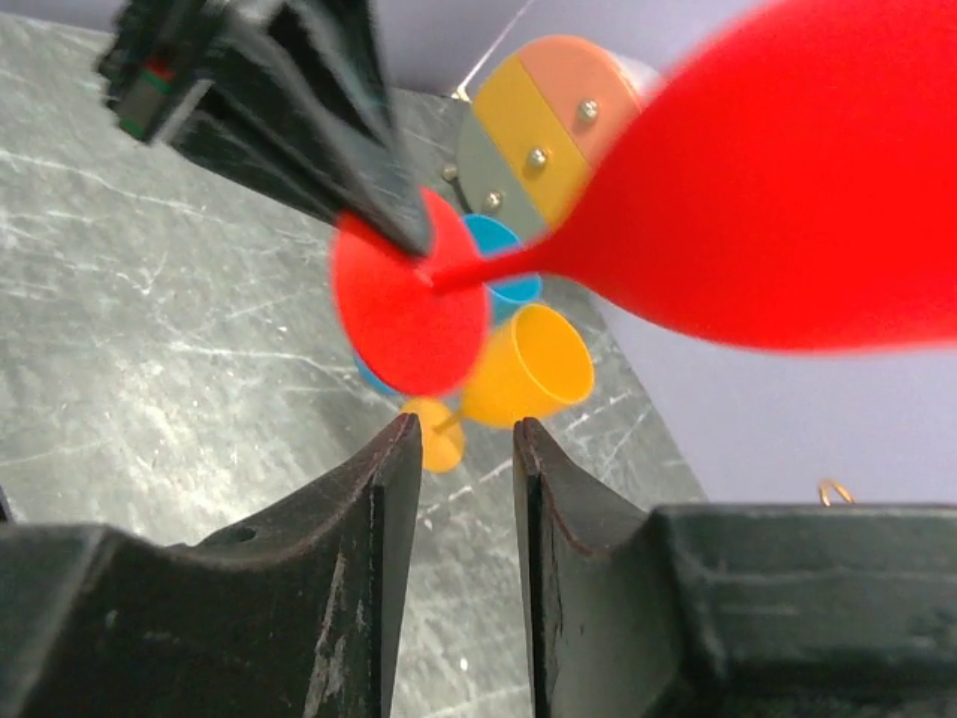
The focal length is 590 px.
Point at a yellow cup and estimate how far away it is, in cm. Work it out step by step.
Location: (549, 367)
Opposite edges: (507, 428), (564, 318)
Apparent size = √((564 − 507)² + (428 − 318)²) = 124 px
Physical size ≈ 9.9 cm
Distance = focal length × physical size ÷ apparent size = 590 × 9.9 ÷ 124 = 47.1 cm
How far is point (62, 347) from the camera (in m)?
0.379
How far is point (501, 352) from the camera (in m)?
0.427
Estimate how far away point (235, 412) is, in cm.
43.4
